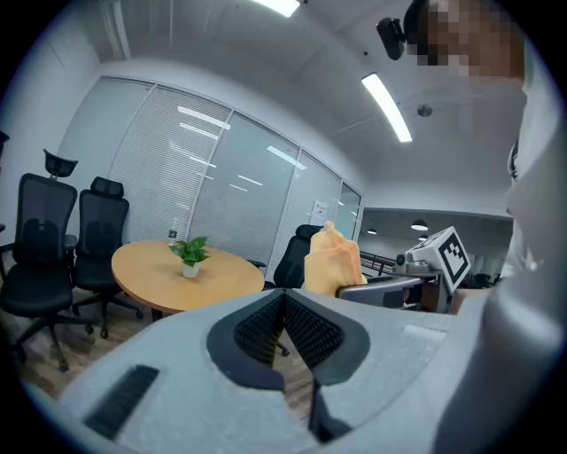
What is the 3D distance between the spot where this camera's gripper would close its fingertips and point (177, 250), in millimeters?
698

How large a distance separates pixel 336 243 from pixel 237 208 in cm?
150.9

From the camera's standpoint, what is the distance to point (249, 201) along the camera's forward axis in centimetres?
158.9

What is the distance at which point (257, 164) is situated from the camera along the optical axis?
1585mm

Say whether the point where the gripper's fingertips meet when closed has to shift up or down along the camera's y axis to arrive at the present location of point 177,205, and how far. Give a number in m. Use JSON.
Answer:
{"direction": "up", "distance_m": 0.256}

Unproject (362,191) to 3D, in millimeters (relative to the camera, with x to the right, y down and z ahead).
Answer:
(1873, -807, 2904)

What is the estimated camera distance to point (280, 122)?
5.521 feet

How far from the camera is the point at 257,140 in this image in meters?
1.55

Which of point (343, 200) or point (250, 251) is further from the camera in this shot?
point (343, 200)

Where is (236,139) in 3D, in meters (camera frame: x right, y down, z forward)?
(-0.589, -1.029, 1.408)

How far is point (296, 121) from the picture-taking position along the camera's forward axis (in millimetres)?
1818

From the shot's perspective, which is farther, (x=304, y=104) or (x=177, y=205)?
(x=304, y=104)

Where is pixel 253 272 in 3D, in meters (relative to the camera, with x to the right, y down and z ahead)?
(-0.234, 0.363, 0.962)

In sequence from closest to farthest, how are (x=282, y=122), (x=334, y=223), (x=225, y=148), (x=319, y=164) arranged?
(x=225, y=148) < (x=282, y=122) < (x=319, y=164) < (x=334, y=223)

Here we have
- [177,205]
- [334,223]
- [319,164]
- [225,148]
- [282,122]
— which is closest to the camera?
[177,205]

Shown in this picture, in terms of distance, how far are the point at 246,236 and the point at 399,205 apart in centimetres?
301.9

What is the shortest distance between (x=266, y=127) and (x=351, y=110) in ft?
5.85

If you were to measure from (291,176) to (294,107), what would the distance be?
1.22 metres

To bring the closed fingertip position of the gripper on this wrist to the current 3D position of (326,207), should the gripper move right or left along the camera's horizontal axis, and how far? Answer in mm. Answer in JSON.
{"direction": "right", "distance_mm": 725}

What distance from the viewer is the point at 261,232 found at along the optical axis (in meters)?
1.72

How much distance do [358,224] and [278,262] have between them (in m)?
2.17

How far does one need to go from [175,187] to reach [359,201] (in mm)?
3445

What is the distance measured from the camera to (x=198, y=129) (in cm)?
116.1

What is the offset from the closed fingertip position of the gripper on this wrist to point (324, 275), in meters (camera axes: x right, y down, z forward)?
(0.043, 0.011, 0.050)

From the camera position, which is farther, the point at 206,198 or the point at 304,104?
the point at 304,104

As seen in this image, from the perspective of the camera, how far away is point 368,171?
299.9cm

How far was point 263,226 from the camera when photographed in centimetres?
171.8
